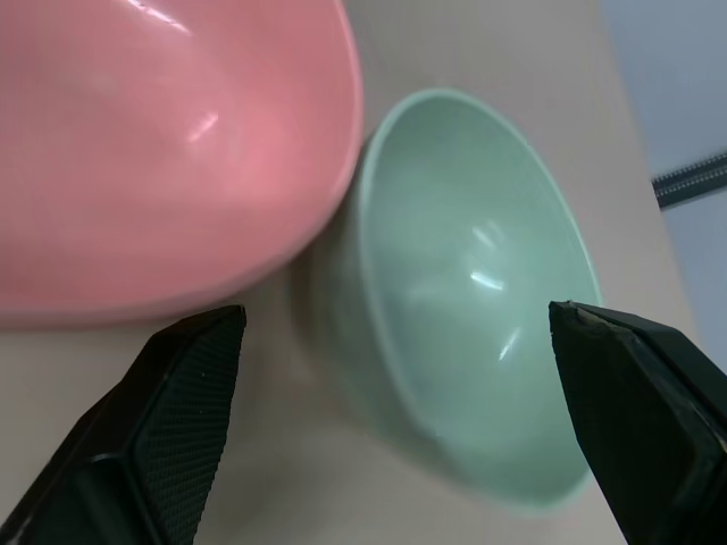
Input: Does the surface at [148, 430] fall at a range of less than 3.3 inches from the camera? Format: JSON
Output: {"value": true}
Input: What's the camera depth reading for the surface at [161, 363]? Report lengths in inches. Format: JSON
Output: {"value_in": 2.8}
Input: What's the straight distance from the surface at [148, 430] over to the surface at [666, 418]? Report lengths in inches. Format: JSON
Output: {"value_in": 2.8}
